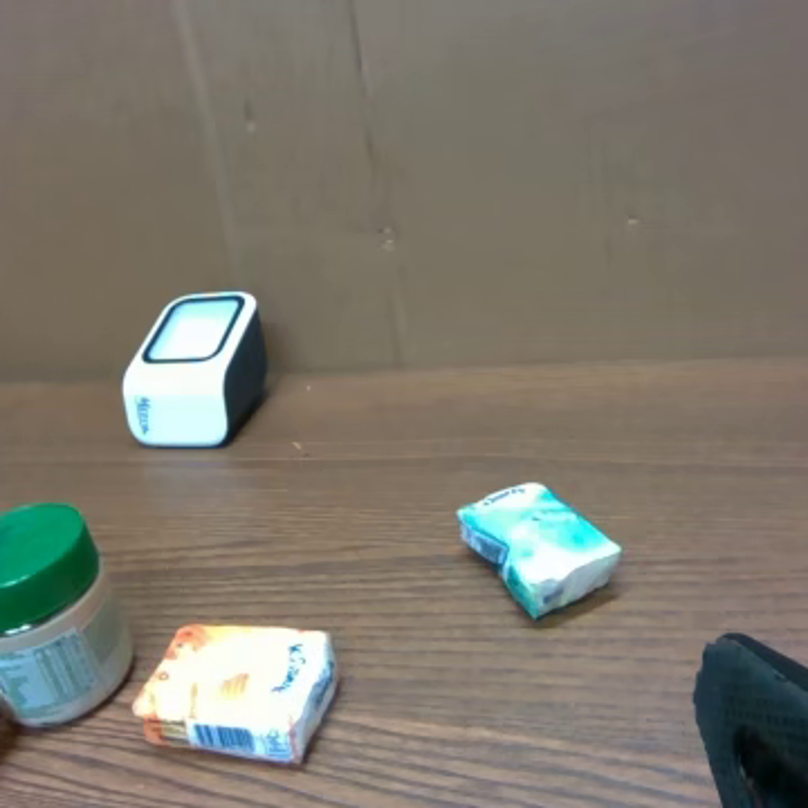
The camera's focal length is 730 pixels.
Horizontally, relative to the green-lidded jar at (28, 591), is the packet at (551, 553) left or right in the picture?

right

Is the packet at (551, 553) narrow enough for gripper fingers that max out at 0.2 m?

yes

